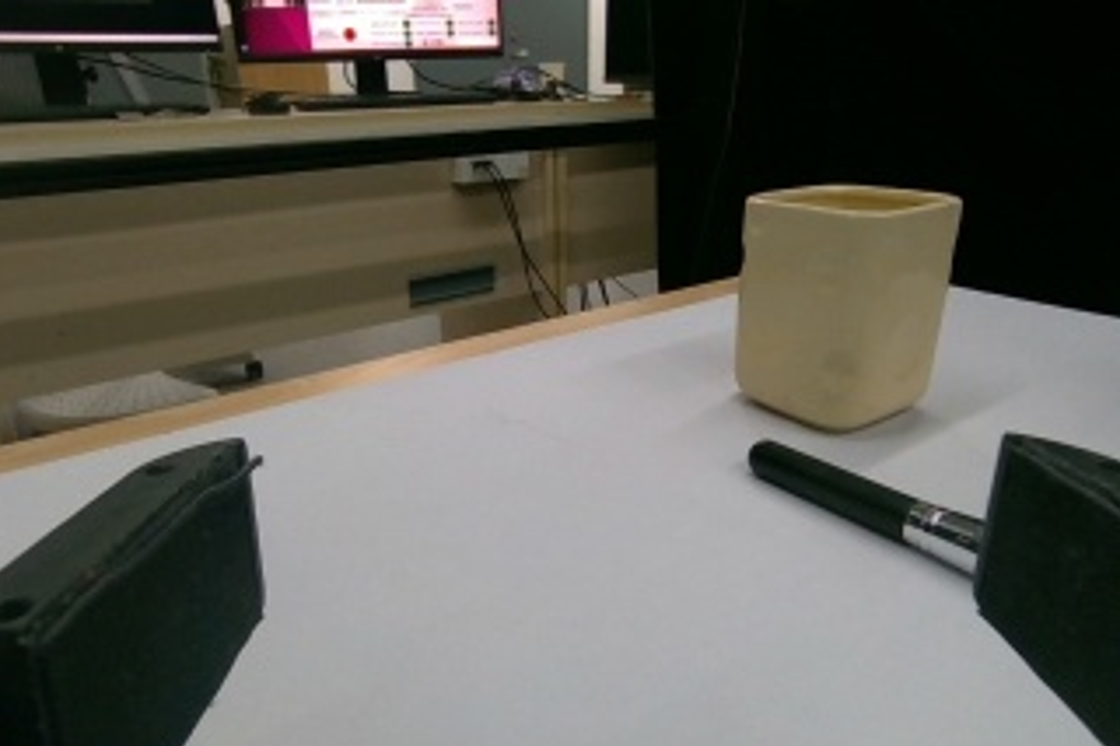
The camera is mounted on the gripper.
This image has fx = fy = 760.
### How broad is the cream square ceramic cup seen at column 848, row 264?
9.4 cm

### Which of the cream square ceramic cup seen at column 848, row 264 and the black pen seen at column 908, row 520 is at the front, depth-wise?
the black pen

